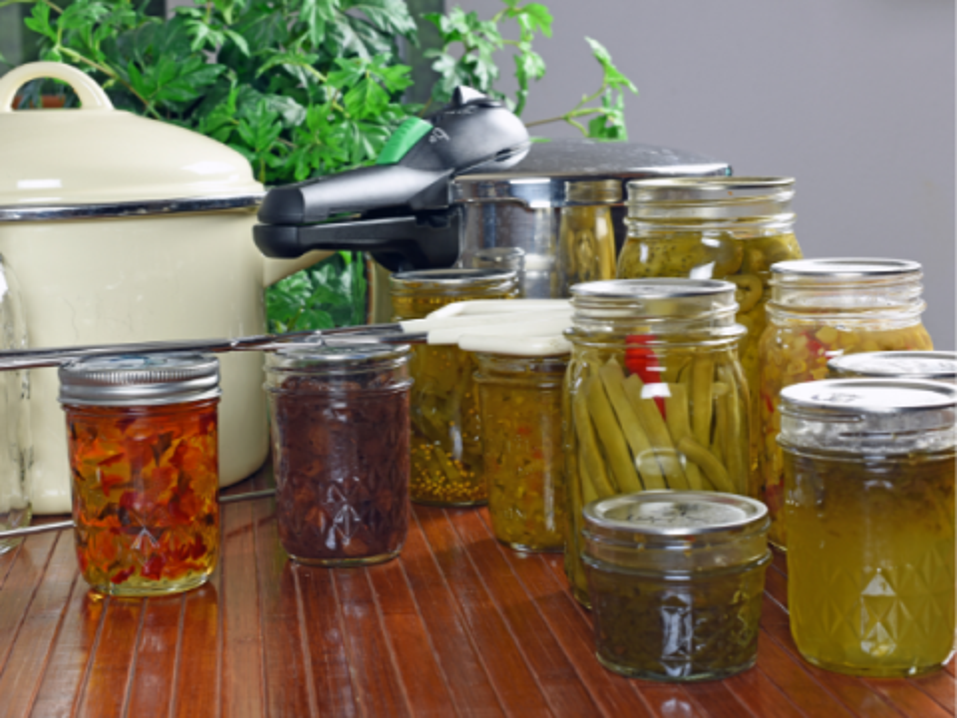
* **longest extent of the glass canning jar at (650, 395):** 15.1cm
* **the glass canning jar at (650, 395) aperture needed:** 8.3cm
